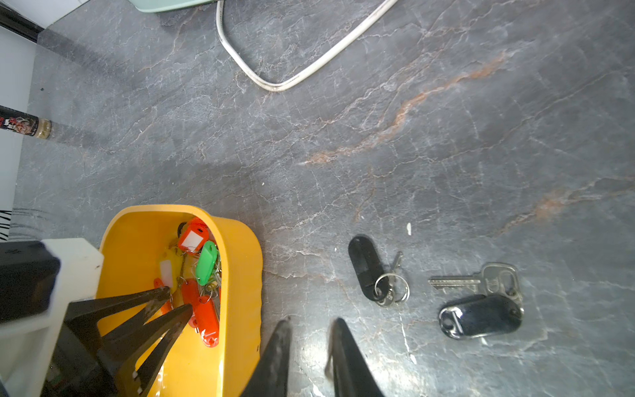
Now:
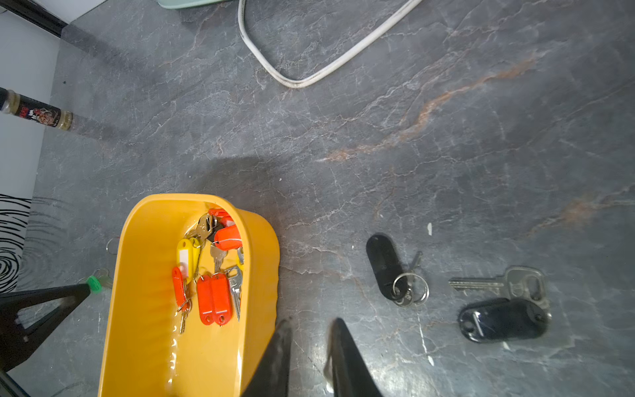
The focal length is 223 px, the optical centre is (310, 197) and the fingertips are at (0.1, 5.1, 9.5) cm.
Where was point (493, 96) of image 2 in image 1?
[466, 96]
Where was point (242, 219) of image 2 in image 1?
[219, 229]
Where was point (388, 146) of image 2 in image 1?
[367, 148]
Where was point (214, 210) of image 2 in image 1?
[196, 218]
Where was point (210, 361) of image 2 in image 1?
[197, 371]
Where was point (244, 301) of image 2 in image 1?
[223, 311]
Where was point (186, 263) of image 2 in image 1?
[168, 273]
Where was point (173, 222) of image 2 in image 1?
[153, 232]
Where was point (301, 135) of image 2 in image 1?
[282, 138]
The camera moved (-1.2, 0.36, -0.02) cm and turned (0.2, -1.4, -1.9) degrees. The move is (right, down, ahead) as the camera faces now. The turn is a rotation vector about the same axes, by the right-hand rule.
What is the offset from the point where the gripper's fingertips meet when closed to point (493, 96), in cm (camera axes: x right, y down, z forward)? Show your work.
Same point in image 1: (466, 96)
Lens distortion: small
With the camera's turn undone = (466, 96) rotated by (-0.2, 1.4, 1.9) degrees = (477, 101)
Disparity in x = 477 - 493 = -16 px
Pixels from centre = 477 - 310 = 167 px
Depth = (focal length · move right - pixels from centre · move ahead) / disparity = (223 · (-1.2) - 167 · (-0.02)) / (-16) = (-267.6 - (-3.34)) / (-16) = -264.26 / (-16) = 16.5 cm
Right of the camera ≈ 13.6 cm
Down from the camera ≈ -7.0 cm
Offset = (right, down, depth) - fingertips = (13.6, -7.0, 16.5) - (0.1, 5.1, 9.5) = (13.5, -12.1, 7.0) cm
Would closing now pinch that exact spot? no
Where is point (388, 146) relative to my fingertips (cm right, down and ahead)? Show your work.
Same point in image 1: (367, 148)
Lens distortion: small
With the camera's turn undone = (367, 148) rotated by (-0.2, 1.4, 1.9) degrees = (374, 151)
Disparity in x = 374 - 388 = -14 px
Pixels from centre = 374 - 310 = 64 px
Depth = (focal length · move right - pixels from centre · move ahead) / disparity = (223 · (-1.2) - 64 · (-0.02)) / (-14) = (-267.6 - (-1.28)) / (-14) = -266.32 / (-14) = 19.0 cm
Right of the camera ≈ 6.7 cm
Down from the camera ≈ -4.1 cm
Offset = (right, down, depth) - fingertips = (6.7, -4.1, 19.0) - (0.1, 5.1, 9.5) = (6.6, -9.2, 9.5) cm
Would closing now pinch that exact spot? no
